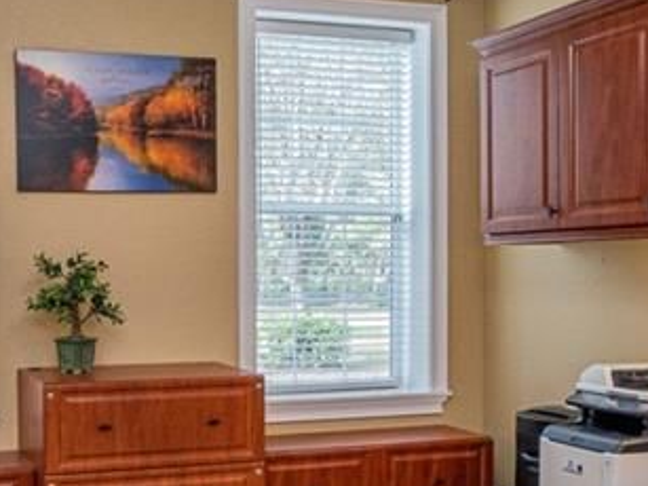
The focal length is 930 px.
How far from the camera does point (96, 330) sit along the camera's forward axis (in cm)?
426

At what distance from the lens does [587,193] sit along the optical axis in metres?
3.89

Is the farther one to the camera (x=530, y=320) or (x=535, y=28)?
(x=530, y=320)

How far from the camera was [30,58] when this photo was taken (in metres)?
4.14

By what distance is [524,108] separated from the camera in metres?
4.20

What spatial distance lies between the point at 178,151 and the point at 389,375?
5.41 ft

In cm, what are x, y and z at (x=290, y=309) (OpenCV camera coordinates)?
(-18, 34, 480)

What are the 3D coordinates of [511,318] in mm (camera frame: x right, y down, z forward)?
(922, 390, 5046)

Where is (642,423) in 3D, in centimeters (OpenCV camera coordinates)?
(112, 66, 367)

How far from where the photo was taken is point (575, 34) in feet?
13.0

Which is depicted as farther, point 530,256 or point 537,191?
point 530,256

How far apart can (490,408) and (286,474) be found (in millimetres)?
1344

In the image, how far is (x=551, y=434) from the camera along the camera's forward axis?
152 inches

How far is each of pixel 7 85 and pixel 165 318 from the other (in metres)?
1.32

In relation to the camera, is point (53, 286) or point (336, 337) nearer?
point (53, 286)

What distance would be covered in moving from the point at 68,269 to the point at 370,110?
1.82 metres

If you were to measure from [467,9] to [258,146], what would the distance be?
4.48 feet

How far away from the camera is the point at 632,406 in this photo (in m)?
3.66

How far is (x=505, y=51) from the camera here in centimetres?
431

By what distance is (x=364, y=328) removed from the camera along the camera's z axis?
500 cm

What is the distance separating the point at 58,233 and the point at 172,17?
46.4 inches
